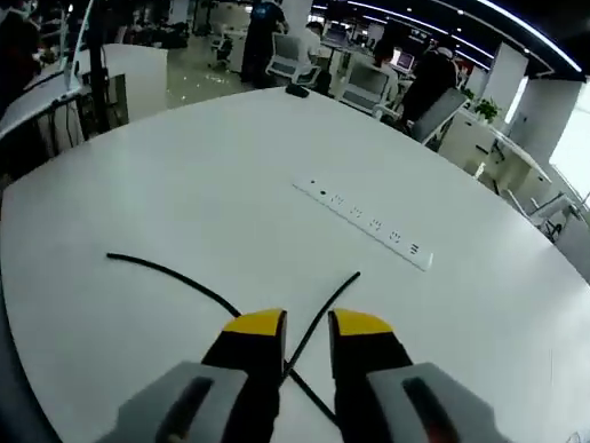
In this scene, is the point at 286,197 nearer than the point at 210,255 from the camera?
No

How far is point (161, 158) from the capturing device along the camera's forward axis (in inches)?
16.69

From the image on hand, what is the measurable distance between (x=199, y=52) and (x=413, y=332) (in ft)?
17.98

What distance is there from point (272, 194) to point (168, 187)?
7.32 inches

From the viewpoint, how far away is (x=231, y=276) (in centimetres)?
29.4

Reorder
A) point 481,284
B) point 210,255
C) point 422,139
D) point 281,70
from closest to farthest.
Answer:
point 210,255 → point 481,284 → point 422,139 → point 281,70

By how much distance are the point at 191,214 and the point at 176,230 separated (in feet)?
0.12

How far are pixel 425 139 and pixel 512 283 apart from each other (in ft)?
2.37

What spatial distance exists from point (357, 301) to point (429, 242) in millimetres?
220

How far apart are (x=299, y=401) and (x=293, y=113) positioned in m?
0.72

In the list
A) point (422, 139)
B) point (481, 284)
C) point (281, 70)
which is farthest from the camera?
point (281, 70)

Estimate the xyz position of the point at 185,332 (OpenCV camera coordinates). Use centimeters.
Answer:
(-12.3, 12.4, 23.0)

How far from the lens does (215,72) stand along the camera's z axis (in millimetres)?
3286

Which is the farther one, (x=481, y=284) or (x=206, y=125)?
(x=206, y=125)

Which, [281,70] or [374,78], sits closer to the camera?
[374,78]

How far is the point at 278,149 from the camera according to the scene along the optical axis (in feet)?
1.73

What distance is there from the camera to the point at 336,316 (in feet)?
0.34

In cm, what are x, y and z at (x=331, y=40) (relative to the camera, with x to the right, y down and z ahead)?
(46.0, -249.9, 263.8)

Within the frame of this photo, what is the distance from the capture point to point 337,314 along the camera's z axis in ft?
0.34

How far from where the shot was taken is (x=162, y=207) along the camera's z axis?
342 millimetres

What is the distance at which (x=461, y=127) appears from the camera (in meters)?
2.30

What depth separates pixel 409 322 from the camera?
0.29 m

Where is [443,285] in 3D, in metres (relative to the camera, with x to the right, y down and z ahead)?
(0.250, 0.114, 0.347)
